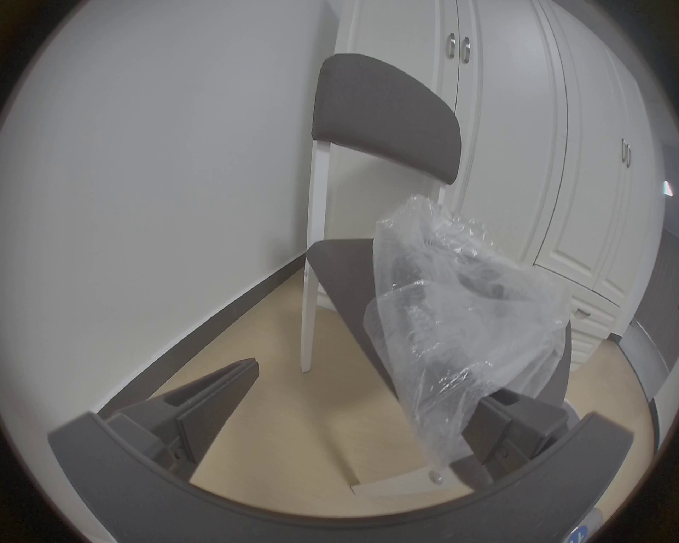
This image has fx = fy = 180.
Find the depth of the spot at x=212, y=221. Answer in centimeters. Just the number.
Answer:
47.9
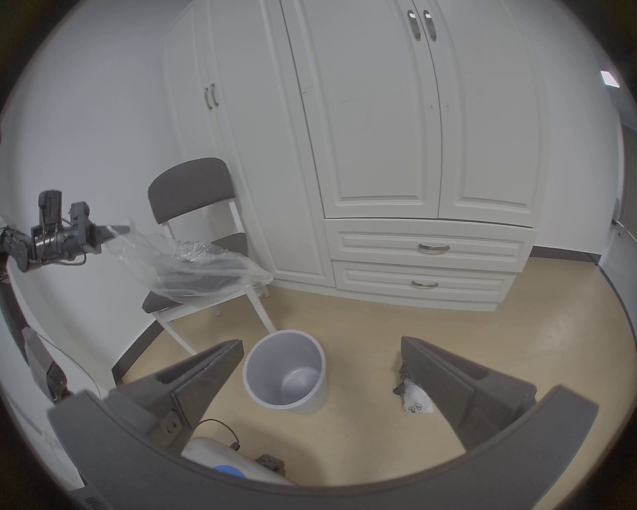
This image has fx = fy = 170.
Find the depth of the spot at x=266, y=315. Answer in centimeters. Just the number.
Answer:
58.0
